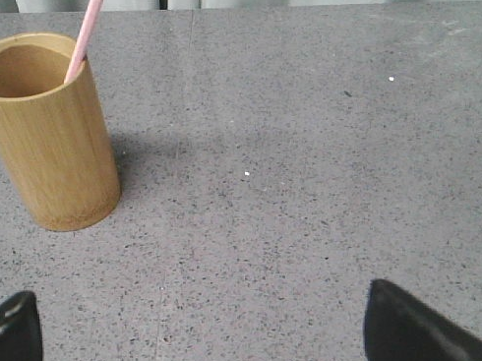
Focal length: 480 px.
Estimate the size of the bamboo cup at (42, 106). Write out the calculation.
Actual size ≈ 14.7 cm
Opposite edges: (8, 37), (99, 220)
Size in the image = √((99 - 8)² + (220 - 37)²) = 204 px
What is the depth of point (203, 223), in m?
0.38
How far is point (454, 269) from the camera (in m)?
0.34
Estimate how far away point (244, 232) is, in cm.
37.6
